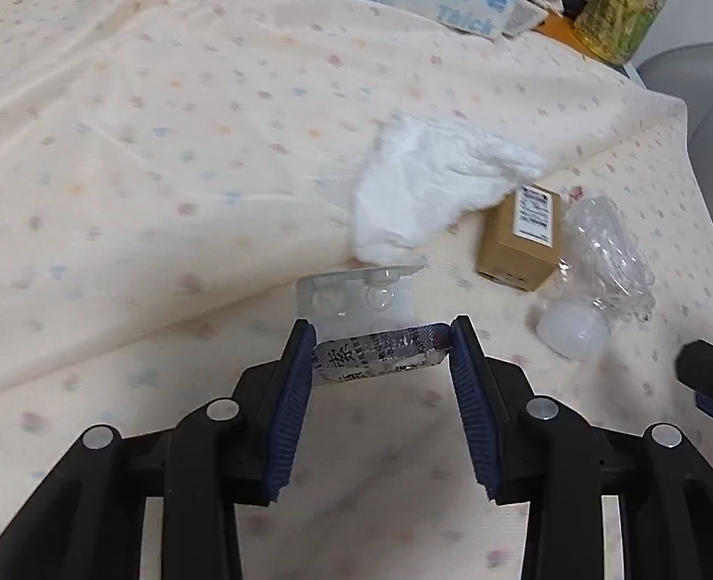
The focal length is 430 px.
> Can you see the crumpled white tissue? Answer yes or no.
yes
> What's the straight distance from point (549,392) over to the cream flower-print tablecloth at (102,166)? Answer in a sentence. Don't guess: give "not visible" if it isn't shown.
The Euclidean distance from point (549,392) to the cream flower-print tablecloth at (102,166) measures 0.228 m.
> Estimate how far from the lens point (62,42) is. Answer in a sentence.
Seen from the camera, point (62,42) lies at a depth of 0.183 m.
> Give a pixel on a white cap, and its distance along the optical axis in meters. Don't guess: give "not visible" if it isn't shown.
(574,329), 0.166 m
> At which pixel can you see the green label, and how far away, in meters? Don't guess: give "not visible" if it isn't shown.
not visible
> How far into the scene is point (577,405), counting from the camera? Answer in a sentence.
The z-distance from the camera to point (577,405) is 0.175 m.
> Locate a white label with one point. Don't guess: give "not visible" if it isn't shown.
(524,229)
